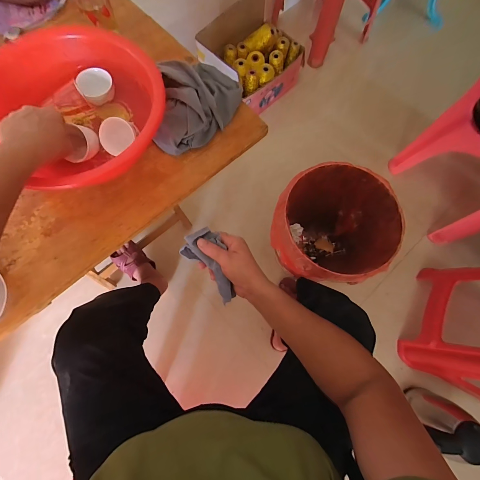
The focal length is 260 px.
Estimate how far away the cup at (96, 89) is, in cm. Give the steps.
Endpoints: (75, 86), (114, 86)
True span: about 6.3 cm
Span in the image = 114 - 75 = 39 px
Distance from the camera = focal length * true span / span in the image = 260 * 6.3 / 39 = 42.0 cm
